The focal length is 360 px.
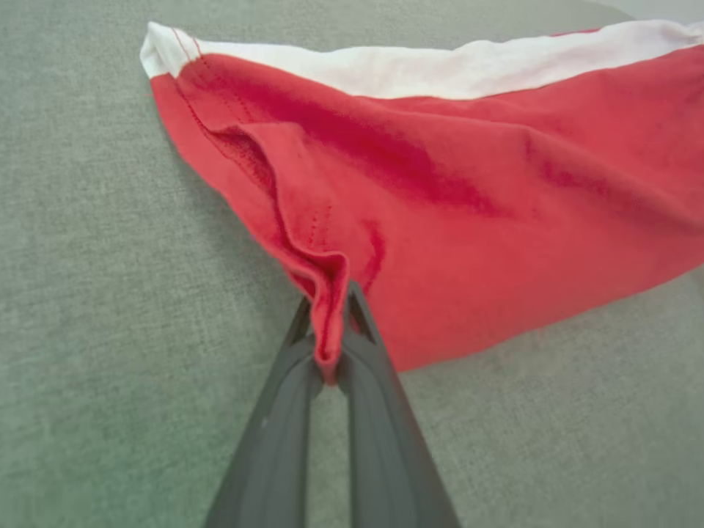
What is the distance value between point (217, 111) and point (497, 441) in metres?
0.17

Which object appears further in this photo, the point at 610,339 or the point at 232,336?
the point at 610,339

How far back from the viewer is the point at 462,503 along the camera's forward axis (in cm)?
12.1

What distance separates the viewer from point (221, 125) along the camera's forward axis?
14.1 centimetres

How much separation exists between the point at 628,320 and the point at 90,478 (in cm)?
23.9

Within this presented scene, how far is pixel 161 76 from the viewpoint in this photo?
0.492 feet

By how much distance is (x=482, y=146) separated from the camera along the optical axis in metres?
0.16

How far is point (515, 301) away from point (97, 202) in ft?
0.54

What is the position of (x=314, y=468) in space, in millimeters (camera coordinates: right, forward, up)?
(-12, 108, -64)

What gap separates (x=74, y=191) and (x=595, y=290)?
0.22 m

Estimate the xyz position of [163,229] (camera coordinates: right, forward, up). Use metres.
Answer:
(-0.068, 0.124, 0.013)

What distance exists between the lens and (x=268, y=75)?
14.4 cm

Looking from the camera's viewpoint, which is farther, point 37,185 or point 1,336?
point 37,185

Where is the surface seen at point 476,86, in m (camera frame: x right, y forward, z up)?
(0.066, 0.197, 0.095)

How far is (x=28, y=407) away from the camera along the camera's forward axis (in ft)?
0.29

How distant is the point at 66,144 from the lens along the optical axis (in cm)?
12.8

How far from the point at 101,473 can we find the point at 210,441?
30 mm

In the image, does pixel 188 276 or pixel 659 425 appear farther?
pixel 659 425

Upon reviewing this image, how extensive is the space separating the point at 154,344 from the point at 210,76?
0.361 ft

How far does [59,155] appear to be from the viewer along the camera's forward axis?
0.410ft

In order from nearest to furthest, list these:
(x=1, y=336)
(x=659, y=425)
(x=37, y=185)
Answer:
(x=1, y=336), (x=37, y=185), (x=659, y=425)

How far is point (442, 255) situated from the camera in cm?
14.4

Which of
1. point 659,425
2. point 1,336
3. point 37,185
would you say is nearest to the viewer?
point 1,336
